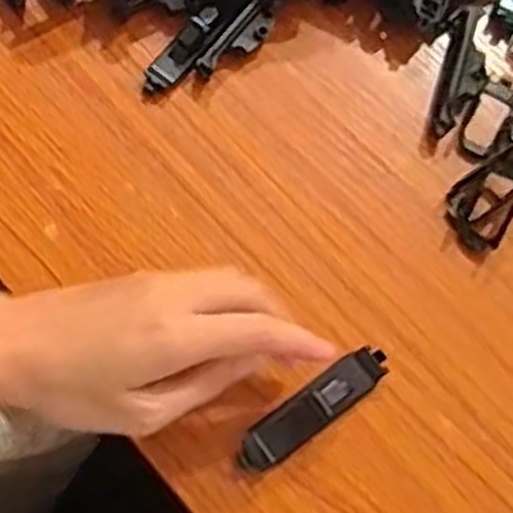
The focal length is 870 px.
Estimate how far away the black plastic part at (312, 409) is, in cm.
39.6
